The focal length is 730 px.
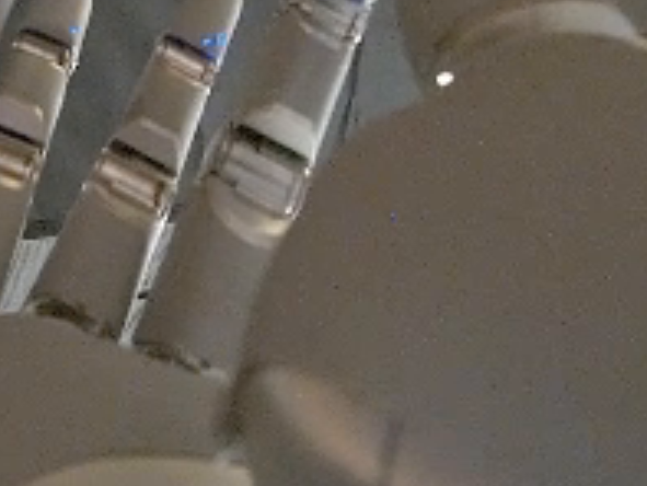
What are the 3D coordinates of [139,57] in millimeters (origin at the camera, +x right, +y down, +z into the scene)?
(-169, -158, 643)

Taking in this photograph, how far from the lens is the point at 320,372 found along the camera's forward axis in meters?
0.06

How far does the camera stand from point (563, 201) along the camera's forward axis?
0.07 meters

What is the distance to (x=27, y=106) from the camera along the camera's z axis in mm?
124

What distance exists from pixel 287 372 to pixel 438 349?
11mm

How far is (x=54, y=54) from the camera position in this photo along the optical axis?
0.13 meters

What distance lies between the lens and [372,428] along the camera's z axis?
0.186 ft

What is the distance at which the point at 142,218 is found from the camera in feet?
0.42

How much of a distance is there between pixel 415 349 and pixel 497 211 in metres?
0.01

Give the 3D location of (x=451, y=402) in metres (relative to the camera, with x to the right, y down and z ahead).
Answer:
(0.008, 0.010, 0.058)

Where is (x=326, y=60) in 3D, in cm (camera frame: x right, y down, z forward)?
(0.0, -3.1, 13.6)

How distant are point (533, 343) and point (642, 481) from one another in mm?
10

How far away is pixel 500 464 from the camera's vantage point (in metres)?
0.06

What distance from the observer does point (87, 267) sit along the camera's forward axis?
117 millimetres

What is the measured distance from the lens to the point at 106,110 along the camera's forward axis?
68.3 cm
